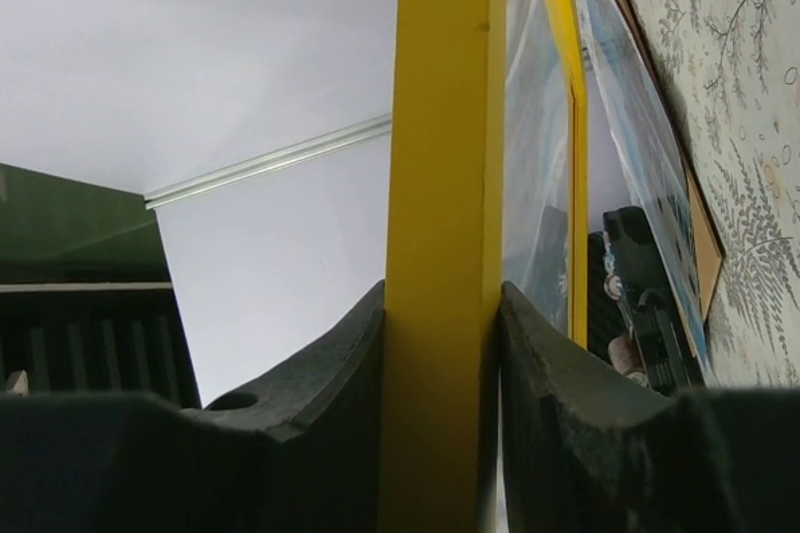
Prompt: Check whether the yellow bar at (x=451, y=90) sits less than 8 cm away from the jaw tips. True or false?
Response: true

